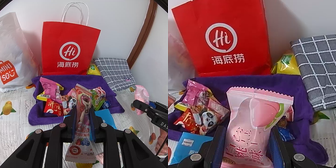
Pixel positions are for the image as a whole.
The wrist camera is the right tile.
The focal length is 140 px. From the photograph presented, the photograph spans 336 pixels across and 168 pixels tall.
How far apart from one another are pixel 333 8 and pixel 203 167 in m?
0.496

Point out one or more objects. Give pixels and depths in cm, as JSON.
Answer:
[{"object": "blue flat pack", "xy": [188, 145], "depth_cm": 22.8}, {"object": "wider pink peach-print snack packet", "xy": [254, 128], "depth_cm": 9.7}, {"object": "yellow bag", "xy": [285, 65], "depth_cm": 39.9}]

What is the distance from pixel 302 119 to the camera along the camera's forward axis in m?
0.272

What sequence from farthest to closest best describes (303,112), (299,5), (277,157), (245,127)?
(299,5) → (303,112) → (245,127) → (277,157)

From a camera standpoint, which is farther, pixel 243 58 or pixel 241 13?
pixel 243 58

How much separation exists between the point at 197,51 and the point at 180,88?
0.155 metres

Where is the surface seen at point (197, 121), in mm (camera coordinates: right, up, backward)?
(-121, -83, -297)

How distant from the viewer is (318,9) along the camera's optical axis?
1.211 feet

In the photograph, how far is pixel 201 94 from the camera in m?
0.341

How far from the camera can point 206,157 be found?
0.245ft

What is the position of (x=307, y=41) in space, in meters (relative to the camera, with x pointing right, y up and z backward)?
(0.167, 0.130, -0.399)

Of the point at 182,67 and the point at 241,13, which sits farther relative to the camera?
the point at 182,67

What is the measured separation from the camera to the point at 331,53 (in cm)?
37.4

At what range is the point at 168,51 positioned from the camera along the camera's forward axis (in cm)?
37.0

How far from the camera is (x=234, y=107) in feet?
0.360

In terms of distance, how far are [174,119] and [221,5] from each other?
0.304m

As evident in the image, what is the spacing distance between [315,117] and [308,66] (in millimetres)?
135

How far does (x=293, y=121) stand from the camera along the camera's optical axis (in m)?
0.298
